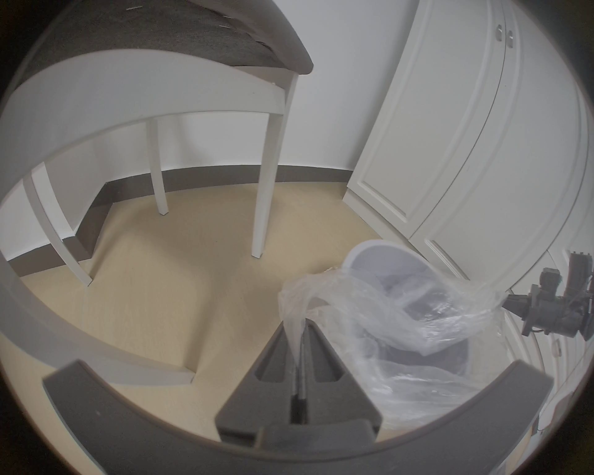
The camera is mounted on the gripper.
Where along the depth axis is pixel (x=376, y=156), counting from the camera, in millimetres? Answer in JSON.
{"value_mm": 605}
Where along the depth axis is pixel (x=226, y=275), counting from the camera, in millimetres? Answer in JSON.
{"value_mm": 374}
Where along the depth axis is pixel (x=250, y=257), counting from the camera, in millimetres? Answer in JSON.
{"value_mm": 431}
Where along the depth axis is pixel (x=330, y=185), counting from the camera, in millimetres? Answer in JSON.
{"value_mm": 955}
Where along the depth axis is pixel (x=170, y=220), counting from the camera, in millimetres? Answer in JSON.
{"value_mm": 437}
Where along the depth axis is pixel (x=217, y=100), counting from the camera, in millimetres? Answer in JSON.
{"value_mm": 84}
